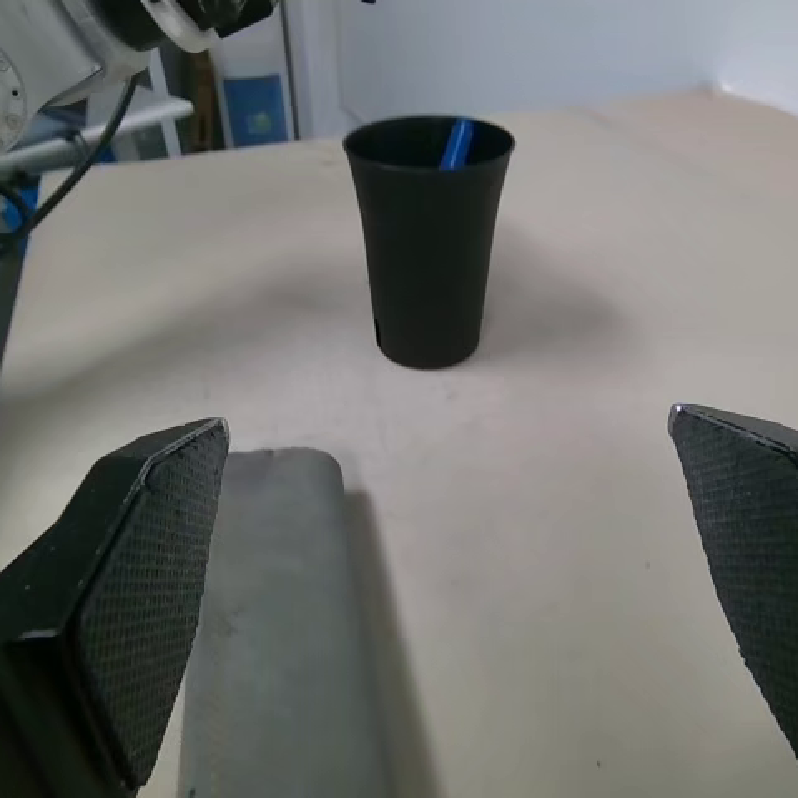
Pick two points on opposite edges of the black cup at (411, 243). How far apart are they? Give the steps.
Physical span ~ 13.0 cm
Opposite edges: (390, 360), (434, 116)
Span in the image = sqrt((434 - 390)**2 + (360 - 116)**2) = 248 px
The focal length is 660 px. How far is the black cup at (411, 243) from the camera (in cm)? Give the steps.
Depth = focal length * physical span / span in the image = 660 * 13.0 / 248 = 34.6 cm
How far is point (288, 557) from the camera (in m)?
0.228
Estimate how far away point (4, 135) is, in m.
0.290
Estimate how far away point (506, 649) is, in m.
0.225
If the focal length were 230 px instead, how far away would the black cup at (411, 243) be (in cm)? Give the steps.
Depth = focal length * physical span / span in the image = 230 * 13.0 / 248 = 12.1 cm
